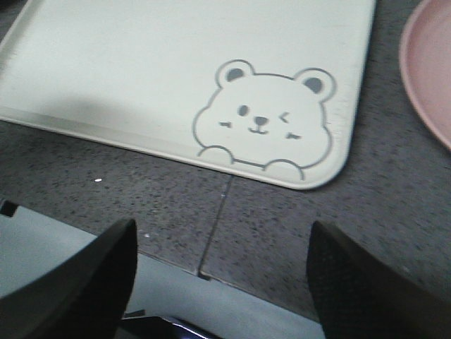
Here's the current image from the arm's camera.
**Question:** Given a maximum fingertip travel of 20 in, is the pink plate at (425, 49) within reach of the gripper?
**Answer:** Yes.

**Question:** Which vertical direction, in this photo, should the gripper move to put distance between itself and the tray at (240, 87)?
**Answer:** Down.

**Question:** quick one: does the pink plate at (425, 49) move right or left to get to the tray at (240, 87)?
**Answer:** Left.

